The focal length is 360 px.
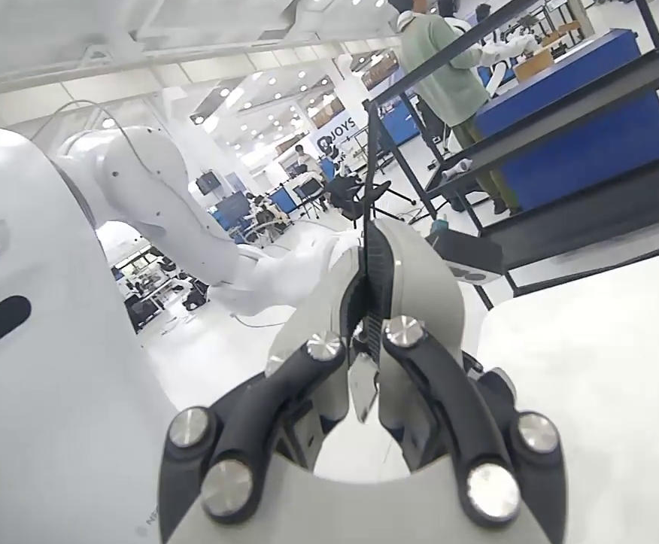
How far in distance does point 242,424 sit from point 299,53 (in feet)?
22.684

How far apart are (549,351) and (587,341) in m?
0.045

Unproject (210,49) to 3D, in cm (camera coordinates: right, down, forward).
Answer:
(-174.4, -330.6, 515.0)

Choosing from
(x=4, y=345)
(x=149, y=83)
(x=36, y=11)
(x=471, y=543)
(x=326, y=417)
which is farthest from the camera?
(x=149, y=83)

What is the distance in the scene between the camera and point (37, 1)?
319.4 cm

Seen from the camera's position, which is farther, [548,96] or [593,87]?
[548,96]

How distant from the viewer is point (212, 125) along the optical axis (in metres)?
5.631

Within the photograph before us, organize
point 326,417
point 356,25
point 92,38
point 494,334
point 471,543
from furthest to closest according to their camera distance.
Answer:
point 356,25
point 92,38
point 494,334
point 326,417
point 471,543

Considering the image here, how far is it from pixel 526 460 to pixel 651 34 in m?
1.460

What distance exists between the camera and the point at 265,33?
5.632 m

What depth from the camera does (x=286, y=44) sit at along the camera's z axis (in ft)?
19.050

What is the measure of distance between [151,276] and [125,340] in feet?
15.886

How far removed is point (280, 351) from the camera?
0.297 feet

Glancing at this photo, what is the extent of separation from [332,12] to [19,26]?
14.282ft

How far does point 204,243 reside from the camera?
0.511m

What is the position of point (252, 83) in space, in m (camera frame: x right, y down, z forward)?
(-1.194, -3.031, 5.618)

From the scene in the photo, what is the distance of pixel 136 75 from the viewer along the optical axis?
4564 mm

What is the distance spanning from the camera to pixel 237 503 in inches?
2.27

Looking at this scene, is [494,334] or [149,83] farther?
[149,83]

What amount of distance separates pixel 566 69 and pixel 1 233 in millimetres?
1707

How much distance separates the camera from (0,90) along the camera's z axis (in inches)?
139.75

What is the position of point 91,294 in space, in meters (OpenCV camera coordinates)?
(-0.214, 0.021, 0.334)
